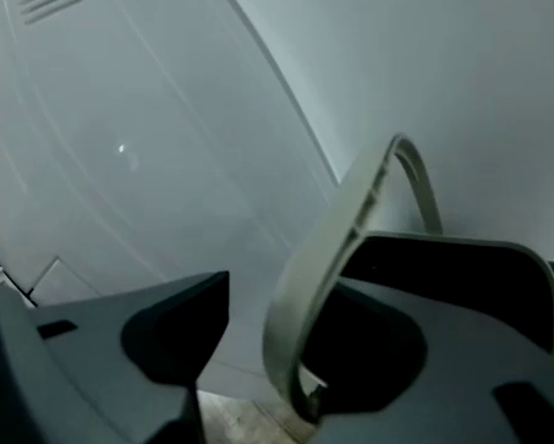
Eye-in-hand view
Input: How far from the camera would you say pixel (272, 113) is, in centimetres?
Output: 17.3
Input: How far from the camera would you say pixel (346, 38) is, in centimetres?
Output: 9.2
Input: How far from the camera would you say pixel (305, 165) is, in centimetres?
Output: 21.4
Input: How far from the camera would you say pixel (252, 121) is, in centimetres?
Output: 17.2
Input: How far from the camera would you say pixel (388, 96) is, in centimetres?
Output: 11.2
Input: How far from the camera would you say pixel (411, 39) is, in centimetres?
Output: 6.9
